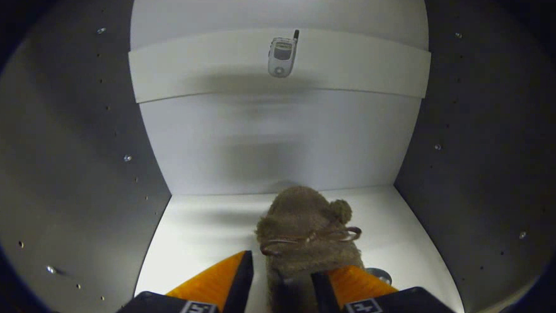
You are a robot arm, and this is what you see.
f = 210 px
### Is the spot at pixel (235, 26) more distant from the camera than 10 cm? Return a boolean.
True

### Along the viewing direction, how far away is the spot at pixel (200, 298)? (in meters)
Roughly 0.072 m.

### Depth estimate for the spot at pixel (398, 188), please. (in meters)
Roughly 0.274 m.

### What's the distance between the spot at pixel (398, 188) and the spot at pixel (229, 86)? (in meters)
Roughly 0.280 m.

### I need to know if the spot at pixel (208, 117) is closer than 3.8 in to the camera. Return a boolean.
False

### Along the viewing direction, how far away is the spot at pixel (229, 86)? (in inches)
Roughly 7.6 in.

